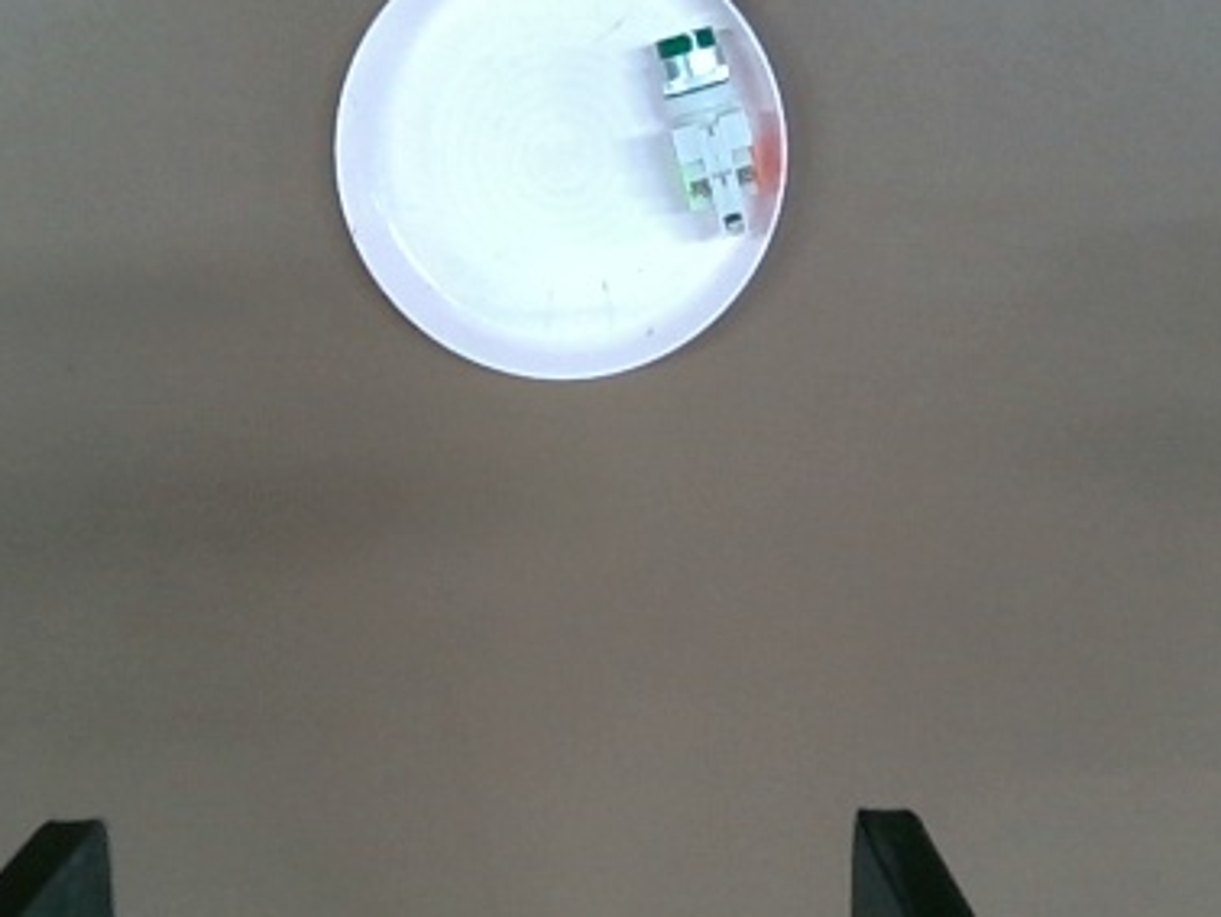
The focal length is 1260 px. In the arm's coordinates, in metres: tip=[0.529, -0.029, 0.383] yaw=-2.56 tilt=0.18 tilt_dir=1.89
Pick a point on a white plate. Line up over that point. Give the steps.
White plate: pixel (519, 221)
Going straight down, the gripper lands at: (587, 275)
Gap right in the image: about -0.029 m
Gap up in the image: about 0.024 m
Image right, in the arm's axes = (cos(yaw), sin(yaw)) = (cos(-2.56), sin(-2.56)) = (-0.836, -0.549)
Image up, in the arm's axes = (-sin(yaw), cos(yaw)) = (0.549, -0.836)
Move = gap right * image right + gap up * image up = -0.029 * (-0.836, -0.549) + 0.024 * (0.549, -0.836) = (0.037, -0.004) m
Target = tip + move = (0.529, -0.029) + (0.037, -0.004) = (0.566, -0.033) m
Distance to move = sqrt(0.037^2 + (-0.004)^2) = 0.037 m
Lined up before the move (within 0.02 m)? 0.037 >= 0.02, so no
